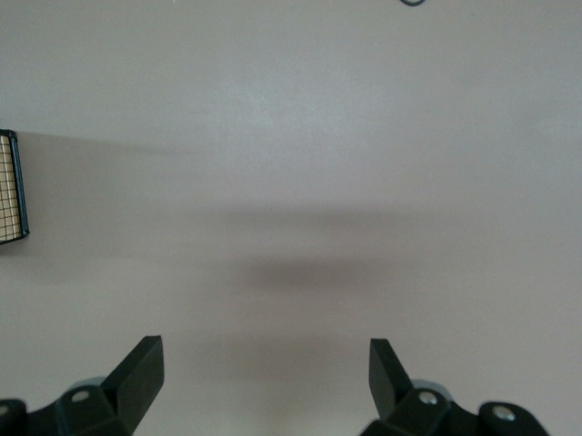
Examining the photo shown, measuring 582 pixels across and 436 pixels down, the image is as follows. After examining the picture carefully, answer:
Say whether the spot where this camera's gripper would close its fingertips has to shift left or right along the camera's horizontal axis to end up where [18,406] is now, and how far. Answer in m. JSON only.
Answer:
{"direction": "left", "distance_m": 0.079}

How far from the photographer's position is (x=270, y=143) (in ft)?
1.676

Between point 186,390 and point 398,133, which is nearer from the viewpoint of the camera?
point 398,133

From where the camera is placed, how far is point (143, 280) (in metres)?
0.544

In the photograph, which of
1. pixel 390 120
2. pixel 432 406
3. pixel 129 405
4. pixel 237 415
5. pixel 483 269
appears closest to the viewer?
pixel 432 406

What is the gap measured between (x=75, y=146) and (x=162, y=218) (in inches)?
6.37

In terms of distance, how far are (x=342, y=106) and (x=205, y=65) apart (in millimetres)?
201

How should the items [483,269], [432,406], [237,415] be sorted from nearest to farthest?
[432,406] → [483,269] → [237,415]

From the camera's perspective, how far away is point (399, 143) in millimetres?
511

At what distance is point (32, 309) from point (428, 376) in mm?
645

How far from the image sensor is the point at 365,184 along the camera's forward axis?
52.0cm

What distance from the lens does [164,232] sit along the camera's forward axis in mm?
532

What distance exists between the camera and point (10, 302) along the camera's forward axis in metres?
0.550

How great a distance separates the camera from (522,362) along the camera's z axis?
56.6 cm

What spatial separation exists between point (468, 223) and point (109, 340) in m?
0.591

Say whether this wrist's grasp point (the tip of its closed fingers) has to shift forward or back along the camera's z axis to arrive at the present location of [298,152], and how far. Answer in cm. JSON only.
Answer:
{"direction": "forward", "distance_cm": 34.9}

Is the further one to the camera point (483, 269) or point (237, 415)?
point (237, 415)

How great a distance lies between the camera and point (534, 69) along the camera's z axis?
494mm

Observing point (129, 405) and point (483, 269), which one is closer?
point (129, 405)

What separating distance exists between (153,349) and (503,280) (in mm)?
559

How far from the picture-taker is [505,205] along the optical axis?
525 millimetres

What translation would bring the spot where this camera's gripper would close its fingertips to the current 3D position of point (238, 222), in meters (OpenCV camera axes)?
(-0.071, -0.054, 0.366)

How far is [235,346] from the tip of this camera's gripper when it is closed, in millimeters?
431

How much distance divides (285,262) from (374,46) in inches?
13.22

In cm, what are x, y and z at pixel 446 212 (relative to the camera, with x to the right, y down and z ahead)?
(22.9, -1.1, 52.7)

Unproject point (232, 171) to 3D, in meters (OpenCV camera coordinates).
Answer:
(-0.090, -0.071, 0.517)

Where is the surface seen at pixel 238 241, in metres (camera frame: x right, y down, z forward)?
(-0.083, 0.033, 0.534)
